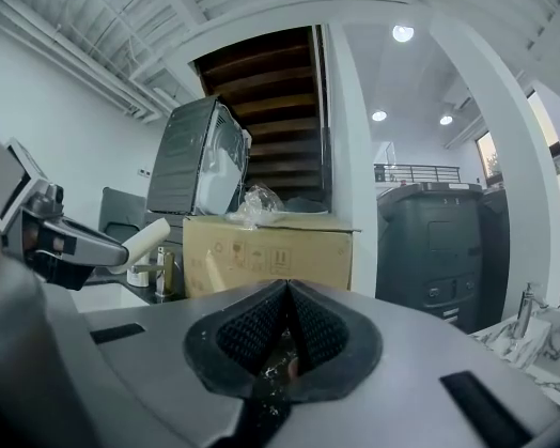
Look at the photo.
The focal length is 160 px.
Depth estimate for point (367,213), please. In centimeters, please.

Approximately 55 cm

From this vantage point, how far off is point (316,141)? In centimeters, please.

Approximately 179 cm

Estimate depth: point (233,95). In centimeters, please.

Approximately 146 cm

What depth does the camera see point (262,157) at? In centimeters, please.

Approximately 211 cm

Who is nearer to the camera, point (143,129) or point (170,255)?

Point (170,255)

